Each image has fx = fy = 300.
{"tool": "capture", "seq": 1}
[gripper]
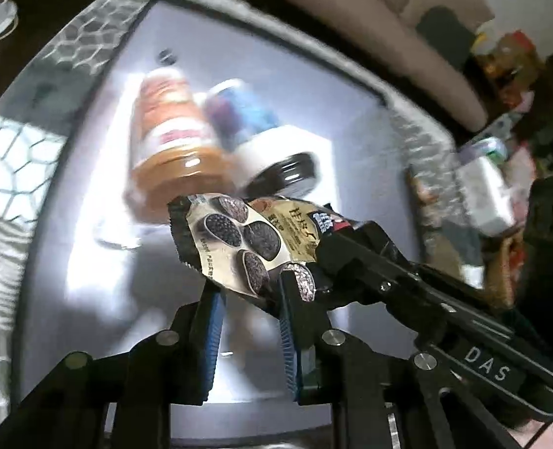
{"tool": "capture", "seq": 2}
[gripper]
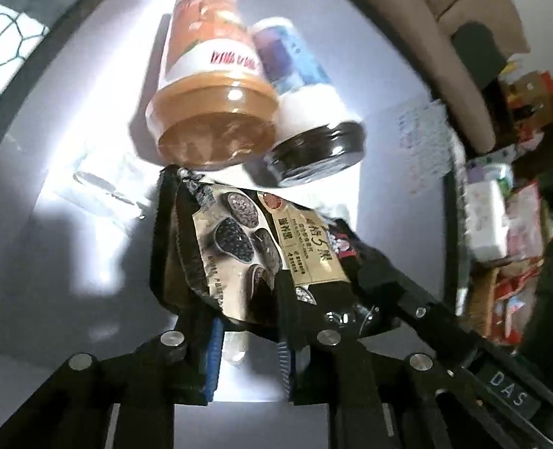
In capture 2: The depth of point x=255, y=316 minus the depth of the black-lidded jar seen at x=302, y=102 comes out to -90mm.
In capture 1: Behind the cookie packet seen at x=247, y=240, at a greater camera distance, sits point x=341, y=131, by 255mm.
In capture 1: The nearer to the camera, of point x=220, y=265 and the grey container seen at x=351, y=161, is point x=220, y=265.
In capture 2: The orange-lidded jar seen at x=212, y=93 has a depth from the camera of 140mm.
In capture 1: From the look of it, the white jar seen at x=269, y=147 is 254mm from the camera.
